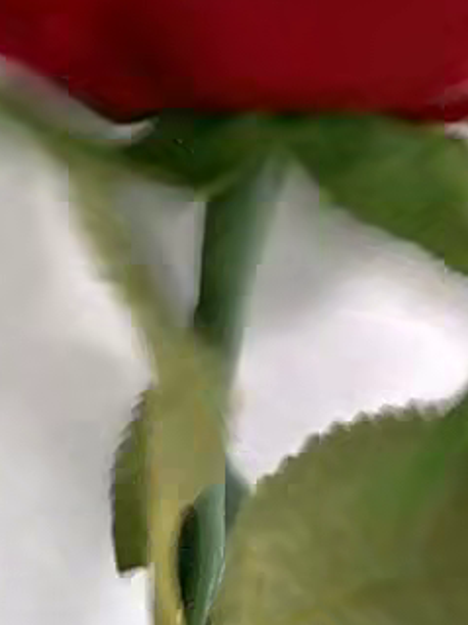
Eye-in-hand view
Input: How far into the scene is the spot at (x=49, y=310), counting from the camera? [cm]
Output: Approx. 11.1 cm
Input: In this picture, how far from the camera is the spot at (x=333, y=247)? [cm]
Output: Approx. 10.8 cm
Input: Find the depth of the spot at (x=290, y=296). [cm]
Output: Approx. 11.4 cm
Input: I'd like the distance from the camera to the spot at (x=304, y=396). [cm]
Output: Approx. 11.9 cm
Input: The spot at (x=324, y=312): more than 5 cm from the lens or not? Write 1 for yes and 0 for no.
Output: 1
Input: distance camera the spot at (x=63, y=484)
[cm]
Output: Approx. 11.7 cm
